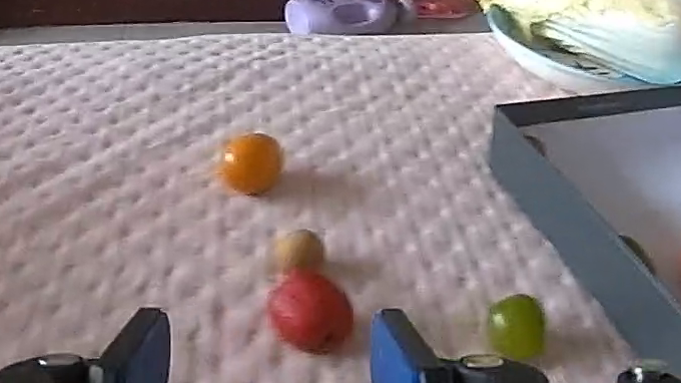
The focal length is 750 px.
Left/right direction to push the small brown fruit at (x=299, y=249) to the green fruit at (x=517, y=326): right.
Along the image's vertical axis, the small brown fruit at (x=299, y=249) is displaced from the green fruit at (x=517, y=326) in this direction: up.
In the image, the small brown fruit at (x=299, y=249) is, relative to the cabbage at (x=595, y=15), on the left.
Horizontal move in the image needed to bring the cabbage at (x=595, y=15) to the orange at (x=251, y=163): left.
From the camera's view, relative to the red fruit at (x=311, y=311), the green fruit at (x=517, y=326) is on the right.
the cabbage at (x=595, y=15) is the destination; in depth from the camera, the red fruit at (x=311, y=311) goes farther
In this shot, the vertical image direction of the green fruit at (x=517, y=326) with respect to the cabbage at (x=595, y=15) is down.
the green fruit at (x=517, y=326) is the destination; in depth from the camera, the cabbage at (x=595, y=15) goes closer
